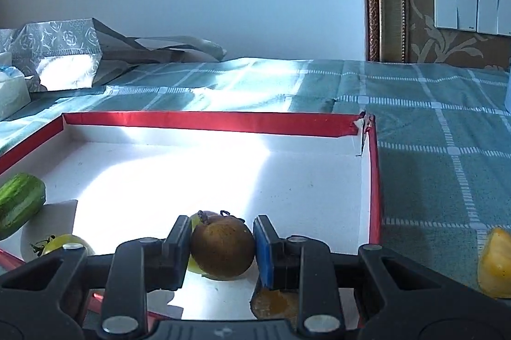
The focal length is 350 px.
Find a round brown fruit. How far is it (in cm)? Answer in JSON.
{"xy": [223, 246], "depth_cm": 12.2}
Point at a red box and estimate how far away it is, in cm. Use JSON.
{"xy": [216, 120], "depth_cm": 30.4}
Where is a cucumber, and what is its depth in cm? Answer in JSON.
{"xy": [16, 205], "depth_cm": 20.9}
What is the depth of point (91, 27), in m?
0.499
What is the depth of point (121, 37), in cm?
56.6
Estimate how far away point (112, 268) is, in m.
0.079
